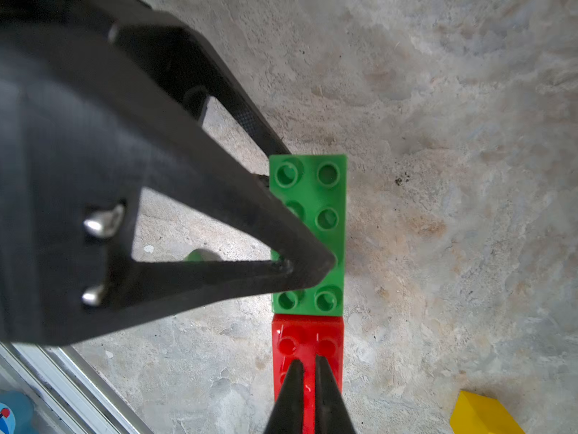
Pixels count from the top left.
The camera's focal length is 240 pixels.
Which ways, and how much each, should the gripper shift so its fingertips land on the long red brick at [306, 334]? No need to be exact. left: 0 millimetres / up: 3 millimetres / forward: 13 millimetres
How far to go forward till I'm level with the long green brick at [329, 195]? No need to be exact. approx. 31 millimetres
Report the horizontal and vertical correction that brings the gripper in line with the long green brick at [329, 195]. No need to be exact. right: 9 millimetres / up: 56 millimetres
